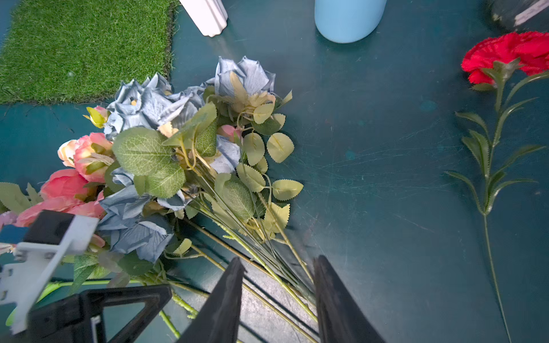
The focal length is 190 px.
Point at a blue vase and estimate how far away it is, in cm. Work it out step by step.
Location: (346, 19)
Edge pixels: (315, 21), (379, 21)
Apparent span = 379 - 315 = 64 px
Real span ≈ 9.2 cm
Depth = focal length * real span / apparent span = 190 * 9.2 / 64 = 27.3 cm
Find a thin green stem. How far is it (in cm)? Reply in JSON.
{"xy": [487, 237], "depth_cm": 21.7}
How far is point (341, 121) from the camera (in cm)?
28.0
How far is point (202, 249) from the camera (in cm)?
27.8
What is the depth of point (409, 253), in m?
0.229
